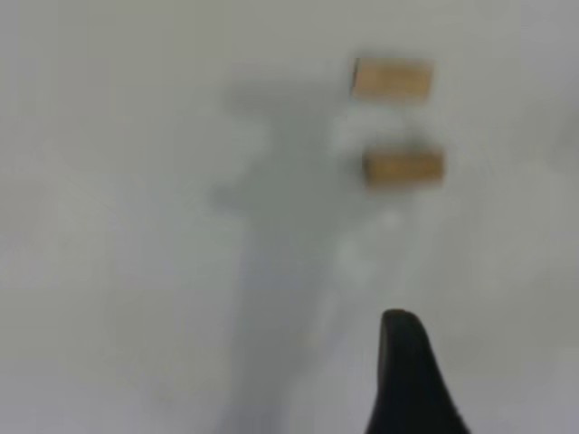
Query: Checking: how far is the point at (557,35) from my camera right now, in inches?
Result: 18.3
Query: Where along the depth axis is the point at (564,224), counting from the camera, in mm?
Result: 481
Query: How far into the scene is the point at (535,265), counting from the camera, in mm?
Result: 485
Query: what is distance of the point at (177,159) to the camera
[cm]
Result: 49.2
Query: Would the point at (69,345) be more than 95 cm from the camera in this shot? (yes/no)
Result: no
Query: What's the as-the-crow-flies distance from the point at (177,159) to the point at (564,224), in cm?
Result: 34.1
